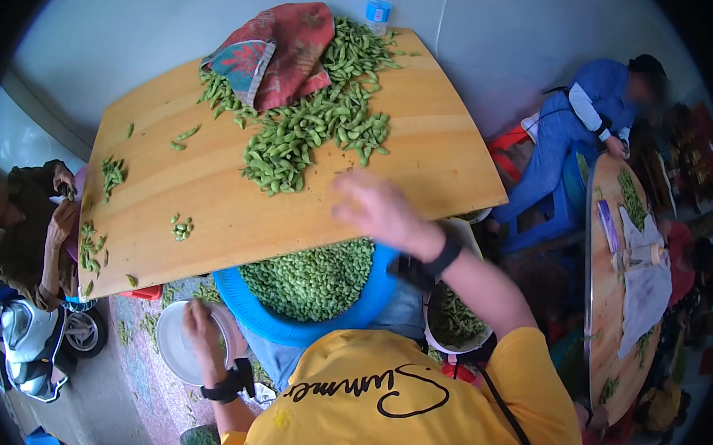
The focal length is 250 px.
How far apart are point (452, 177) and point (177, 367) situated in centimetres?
97.9

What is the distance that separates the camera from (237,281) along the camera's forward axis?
0.528m

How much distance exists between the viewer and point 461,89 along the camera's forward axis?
1.211m

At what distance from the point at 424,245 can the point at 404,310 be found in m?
0.296

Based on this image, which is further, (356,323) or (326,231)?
(356,323)

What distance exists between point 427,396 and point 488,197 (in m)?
0.395

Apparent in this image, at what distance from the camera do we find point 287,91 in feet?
1.365

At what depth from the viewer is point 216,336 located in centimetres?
31.3

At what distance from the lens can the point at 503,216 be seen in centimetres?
116.0

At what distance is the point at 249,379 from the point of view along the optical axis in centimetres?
33.4

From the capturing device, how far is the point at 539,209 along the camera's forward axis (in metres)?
1.289

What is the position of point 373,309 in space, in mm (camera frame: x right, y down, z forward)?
(37, 185, 515)

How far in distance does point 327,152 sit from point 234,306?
0.363 m

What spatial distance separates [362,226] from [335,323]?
348mm

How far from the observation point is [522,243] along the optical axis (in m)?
1.074

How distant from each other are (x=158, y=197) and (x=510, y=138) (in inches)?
61.85

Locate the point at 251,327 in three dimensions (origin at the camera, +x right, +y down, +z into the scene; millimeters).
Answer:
(-216, 213, 451)

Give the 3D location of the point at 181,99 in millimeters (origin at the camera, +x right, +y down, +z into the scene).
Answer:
(-407, -300, 437)

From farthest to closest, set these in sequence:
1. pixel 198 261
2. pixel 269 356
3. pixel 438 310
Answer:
pixel 438 310 → pixel 269 356 → pixel 198 261

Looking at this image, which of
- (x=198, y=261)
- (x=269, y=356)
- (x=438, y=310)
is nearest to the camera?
(x=198, y=261)

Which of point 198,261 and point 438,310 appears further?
point 438,310

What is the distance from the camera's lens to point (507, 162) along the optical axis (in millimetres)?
1195
